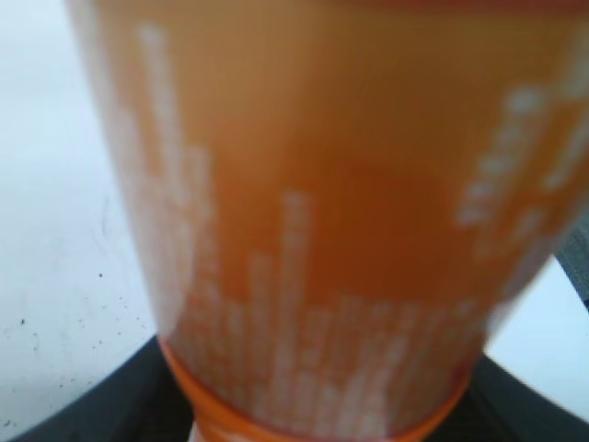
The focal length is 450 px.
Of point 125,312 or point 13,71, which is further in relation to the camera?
point 13,71

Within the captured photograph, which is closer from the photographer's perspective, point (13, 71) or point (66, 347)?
point (66, 347)

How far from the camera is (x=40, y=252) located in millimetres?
190

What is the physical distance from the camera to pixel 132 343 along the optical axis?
16.6 centimetres

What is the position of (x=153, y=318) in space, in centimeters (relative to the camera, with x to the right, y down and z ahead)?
(-5.3, 4.2, 17.2)

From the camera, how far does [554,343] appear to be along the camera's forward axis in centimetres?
21.2

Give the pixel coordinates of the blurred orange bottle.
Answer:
(322,212)

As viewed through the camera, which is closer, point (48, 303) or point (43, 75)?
point (48, 303)

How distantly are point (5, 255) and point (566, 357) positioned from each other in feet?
0.814

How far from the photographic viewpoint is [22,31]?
32.0cm

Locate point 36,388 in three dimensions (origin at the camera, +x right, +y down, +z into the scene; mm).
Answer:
(-86, 61, 153)

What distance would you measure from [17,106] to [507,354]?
28.7cm

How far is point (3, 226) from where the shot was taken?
19.9 centimetres

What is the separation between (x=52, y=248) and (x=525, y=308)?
0.220 meters

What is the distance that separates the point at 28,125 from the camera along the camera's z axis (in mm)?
248

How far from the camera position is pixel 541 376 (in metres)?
0.201

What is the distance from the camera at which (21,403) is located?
149 millimetres

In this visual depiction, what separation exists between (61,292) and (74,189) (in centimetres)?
5.8
